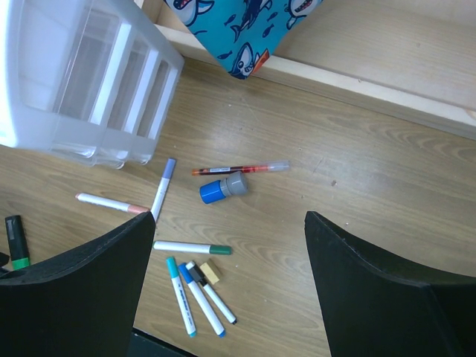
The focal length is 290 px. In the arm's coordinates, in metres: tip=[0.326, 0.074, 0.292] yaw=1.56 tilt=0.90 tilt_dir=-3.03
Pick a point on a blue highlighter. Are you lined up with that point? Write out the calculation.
Blue highlighter: pixel (223, 188)
Spot straight below the gripper: (266, 197)
Offset right in the image: about -0.057 m
Offset up in the image: about 0.013 m
Image right, in the arm's axes = (cos(yaw), sin(yaw)) = (cos(1.56), sin(1.56)) = (0.011, 1.000)
Image up, in the arm's axes = (-sin(yaw), cos(yaw)) = (-1.000, 0.011)
Move = offset right * image right + offset up * image up = -0.057 * (0.011, 1.000) + 0.013 * (-1.000, 0.011) = (-0.014, -0.057) m
Target = tip + move = (0.326, 0.074) + (-0.014, -0.057) = (0.312, 0.017) m
Distance to move = sqrt((-0.014)^2 + (-0.057)^2) = 0.059 m
Lined up (within 0.02 m)? 0.059 >= 0.02, so no
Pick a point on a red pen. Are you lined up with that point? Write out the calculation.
Red pen: pixel (238, 169)
Spot straight below the gripper: (266, 197)
Offset right in the image: about -0.039 m
Offset up in the image: about 0.040 m
Image right, in the arm's axes = (cos(yaw), sin(yaw)) = (cos(1.56), sin(1.56)) = (0.011, 1.000)
Image up, in the arm's axes = (-sin(yaw), cos(yaw)) = (-1.000, 0.011)
Move = offset right * image right + offset up * image up = -0.039 * (0.011, 1.000) + 0.040 * (-1.000, 0.011) = (-0.040, -0.039) m
Target = tip + move = (0.326, 0.074) + (-0.040, -0.039) = (0.286, 0.035) m
Distance to move = sqrt((-0.040)^2 + (-0.039)^2) = 0.056 m
Lined up (within 0.02 m)? 0.056 >= 0.02, so no
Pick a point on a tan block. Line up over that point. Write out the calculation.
Tan block: pixel (210, 273)
Spot straight below the gripper: (266, 197)
Offset right in the image: about -0.080 m
Offset up in the image: about -0.108 m
Image right, in the arm's axes = (cos(yaw), sin(yaw)) = (cos(1.56), sin(1.56)) = (0.011, 1.000)
Image up, in the arm's axes = (-sin(yaw), cos(yaw)) = (-1.000, 0.011)
Move = offset right * image right + offset up * image up = -0.080 * (0.011, 1.000) + (-0.108) * (-1.000, 0.011) = (0.107, -0.081) m
Target = tip + move = (0.326, 0.074) + (0.107, -0.081) = (0.433, -0.007) m
Distance to move = sqrt(0.107^2 + (-0.081)^2) = 0.134 m
Lined up before moving (within 0.02 m)? 0.134 >= 0.02, so no
